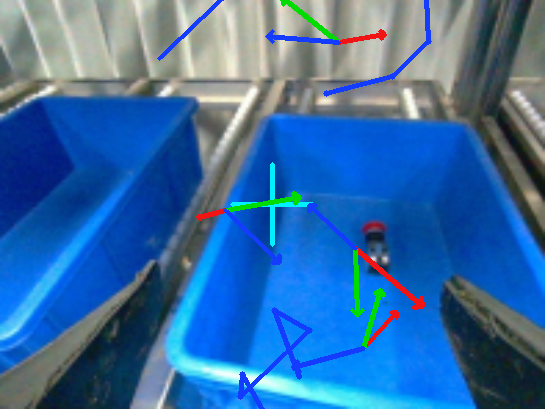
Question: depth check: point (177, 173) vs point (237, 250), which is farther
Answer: point (177, 173)

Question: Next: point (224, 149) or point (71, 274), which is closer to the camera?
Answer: point (71, 274)

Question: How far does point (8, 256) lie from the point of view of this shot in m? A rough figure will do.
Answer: 0.61m

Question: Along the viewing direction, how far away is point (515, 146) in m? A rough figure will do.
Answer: 0.79m

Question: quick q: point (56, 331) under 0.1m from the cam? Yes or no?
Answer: no

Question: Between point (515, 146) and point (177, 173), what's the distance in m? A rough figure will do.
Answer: 0.77m

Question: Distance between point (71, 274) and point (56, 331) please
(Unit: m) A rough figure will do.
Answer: 0.06m

